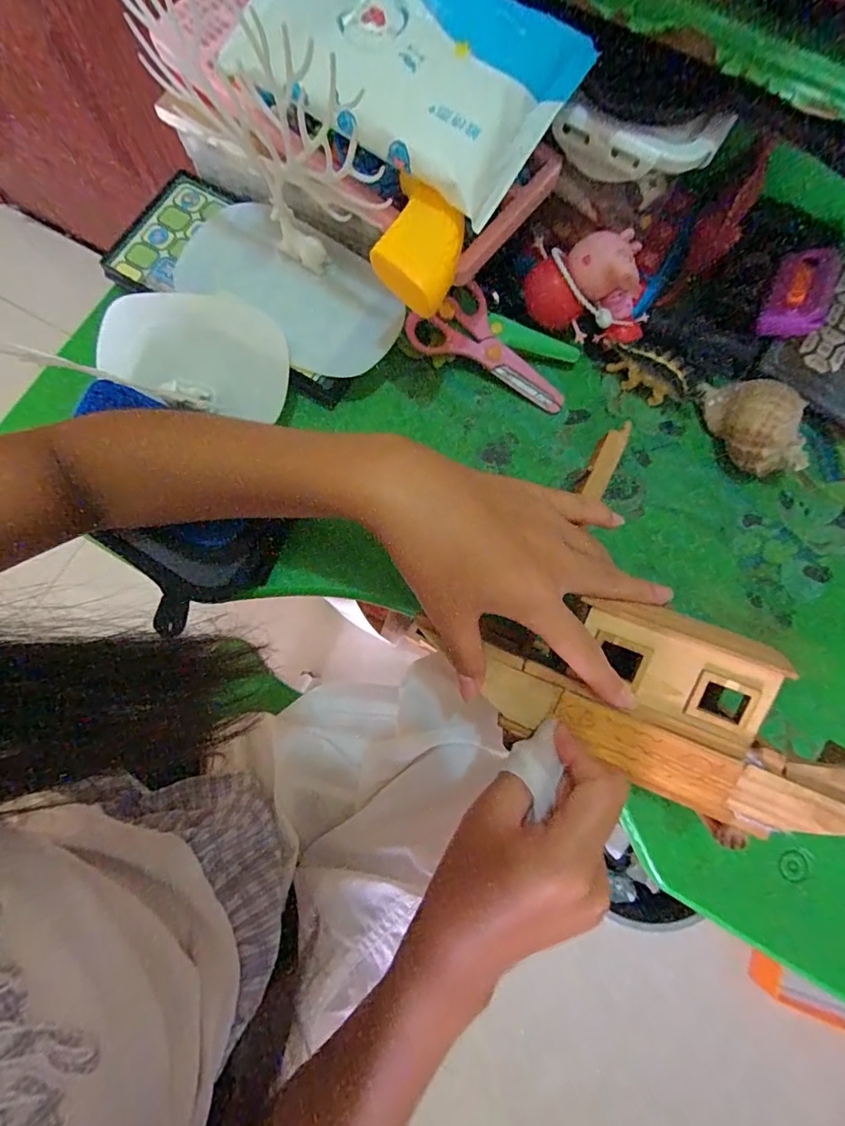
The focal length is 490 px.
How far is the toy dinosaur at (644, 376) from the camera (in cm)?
34.4
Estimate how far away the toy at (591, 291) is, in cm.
34.3
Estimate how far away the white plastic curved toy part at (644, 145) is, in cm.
27.5
